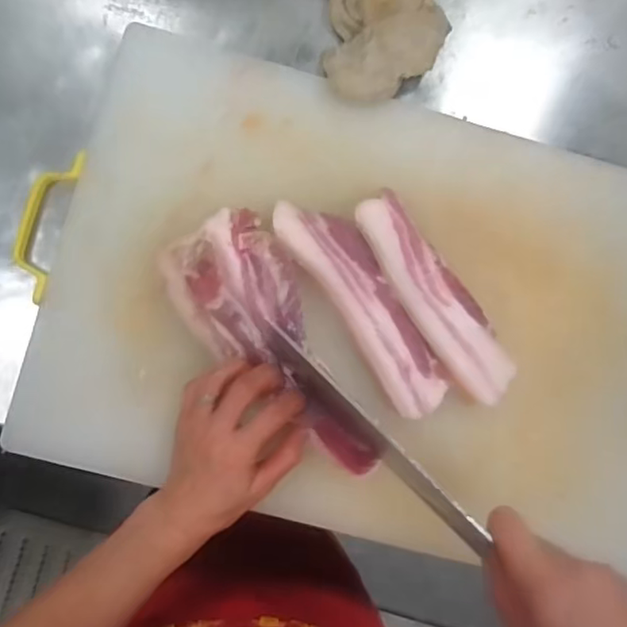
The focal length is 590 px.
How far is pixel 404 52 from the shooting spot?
47.8cm

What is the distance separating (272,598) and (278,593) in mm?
10

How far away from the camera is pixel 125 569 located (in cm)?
37.7

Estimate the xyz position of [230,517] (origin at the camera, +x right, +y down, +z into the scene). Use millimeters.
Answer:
(-59, 143, 418)

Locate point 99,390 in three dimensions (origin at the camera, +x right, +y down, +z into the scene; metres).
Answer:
(-0.167, 0.060, 0.453)

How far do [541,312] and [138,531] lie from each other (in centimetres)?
36.3

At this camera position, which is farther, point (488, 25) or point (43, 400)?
point (488, 25)

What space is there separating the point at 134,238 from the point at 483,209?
0.295 metres

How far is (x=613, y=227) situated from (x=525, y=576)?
0.320 meters

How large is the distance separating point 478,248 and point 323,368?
0.182 m

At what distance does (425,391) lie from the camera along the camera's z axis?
46.0 centimetres

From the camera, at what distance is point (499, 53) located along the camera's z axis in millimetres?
544

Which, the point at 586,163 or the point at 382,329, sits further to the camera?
the point at 586,163

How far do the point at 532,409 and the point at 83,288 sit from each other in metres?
0.380

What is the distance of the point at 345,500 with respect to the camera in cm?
48.1

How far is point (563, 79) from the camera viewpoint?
547 millimetres

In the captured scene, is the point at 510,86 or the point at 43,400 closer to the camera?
the point at 43,400

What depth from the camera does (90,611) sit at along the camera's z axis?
34.9cm

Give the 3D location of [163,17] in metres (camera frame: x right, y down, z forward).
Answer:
(-0.129, -0.253, 0.488)

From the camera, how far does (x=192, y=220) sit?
46.5cm

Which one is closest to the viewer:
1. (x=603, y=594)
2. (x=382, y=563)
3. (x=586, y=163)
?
(x=603, y=594)

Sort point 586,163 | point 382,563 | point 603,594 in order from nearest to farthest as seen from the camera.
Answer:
point 603,594
point 586,163
point 382,563

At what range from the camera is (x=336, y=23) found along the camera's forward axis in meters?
0.501
